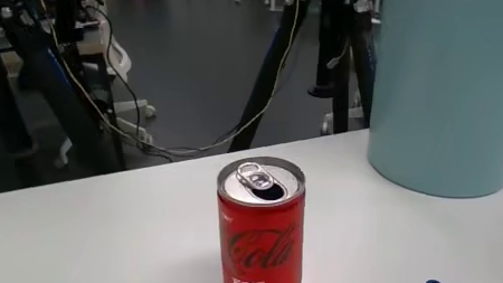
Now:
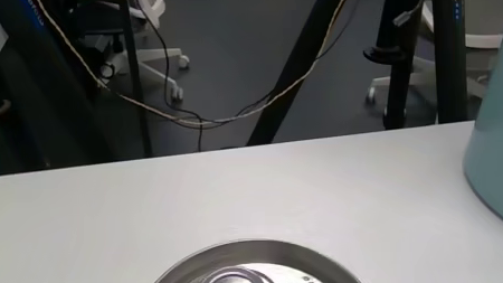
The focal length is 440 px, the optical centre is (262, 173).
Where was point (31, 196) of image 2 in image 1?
[96, 190]
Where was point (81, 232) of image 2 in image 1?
[134, 205]
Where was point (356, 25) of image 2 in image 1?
[306, 68]
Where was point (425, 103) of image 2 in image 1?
hidden
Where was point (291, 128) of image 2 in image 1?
hidden
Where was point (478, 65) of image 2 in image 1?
hidden
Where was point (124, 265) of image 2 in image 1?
[166, 218]
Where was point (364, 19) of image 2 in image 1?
[313, 63]
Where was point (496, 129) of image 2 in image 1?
[377, 125]
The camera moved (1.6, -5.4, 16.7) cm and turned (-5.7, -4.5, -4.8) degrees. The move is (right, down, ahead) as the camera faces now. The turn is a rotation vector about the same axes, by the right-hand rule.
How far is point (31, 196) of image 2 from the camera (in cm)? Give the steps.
Match in image 1: (96, 190)
Lens distortion: small
With the camera's turn undone = (96, 190) rotated by (5.7, 4.5, 4.8) degrees = (135, 134)
Disparity in x = 135 - 31 = 104 px
Pixels from centre = 135 - 262 = -127 px
Depth = (focal length * move right - pixels from centre * move ahead) / disparity = (440 * 1.6 - (-127) * 16.7) / 104 = (704 - (-2120.9)) / 104 = 2824.9 / 104 = 27.2 cm
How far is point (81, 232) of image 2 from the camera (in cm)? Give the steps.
Match in image 1: (134, 205)
Lens distortion: small
With the camera's turn undone = (134, 205) rotated by (5.7, 4.5, 4.8) degrees = (170, 152)
Disparity in x = 170 - 81 = 89 px
Pixels from centre = 170 - 262 = -92 px
Depth = (focal length * move right - pixels from centre * move ahead) / disparity = (440 * 1.6 - (-92) * 16.7) / 89 = (704 - (-1536.4)) / 89 = 2240.4 / 89 = 25.2 cm
